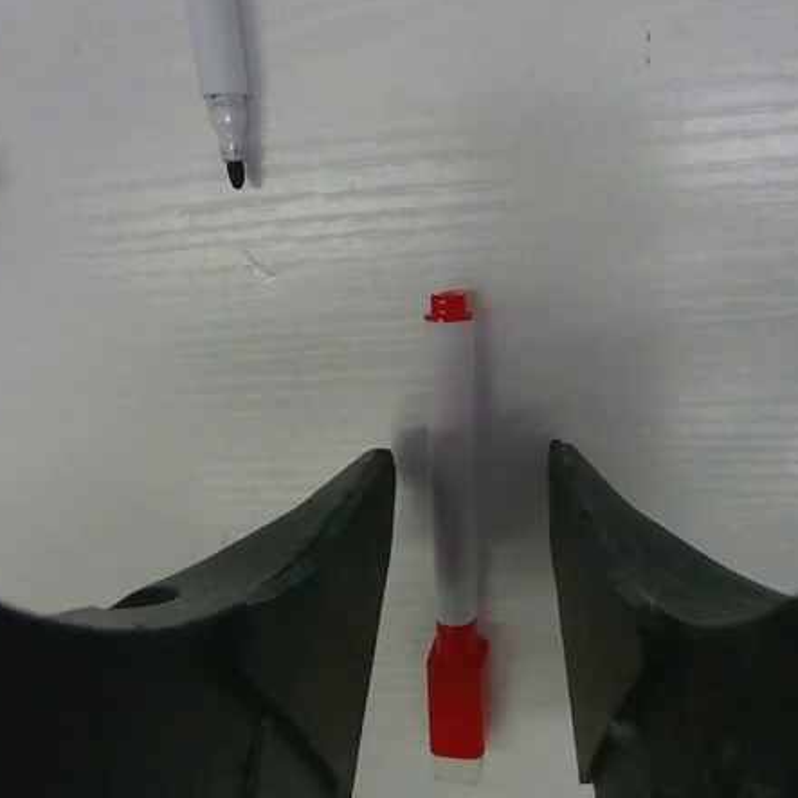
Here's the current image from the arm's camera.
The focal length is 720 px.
the stubby red plastic cap grasp width - 1.3 cm
the slim white plastic pen barrel depth - 15.0 cm
measured depth of the stubby red plastic cap - 15.7 cm
spatial distance the slim white plastic pen barrel at column 453, row 456 to the stubby red plastic cap at column 458, row 671 - 4.9 cm
